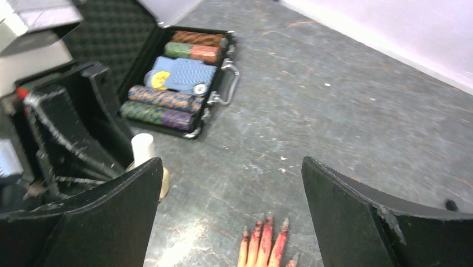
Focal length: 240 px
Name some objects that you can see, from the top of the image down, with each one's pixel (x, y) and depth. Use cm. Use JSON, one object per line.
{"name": "black poker chip case", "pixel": [168, 79], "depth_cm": 57.8}
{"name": "yellow round chip", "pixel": [158, 80], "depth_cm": 58.1}
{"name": "white plastic cylinder", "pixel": [143, 148], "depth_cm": 18.2}
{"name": "orange red tapered stick", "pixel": [244, 251], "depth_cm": 40.5}

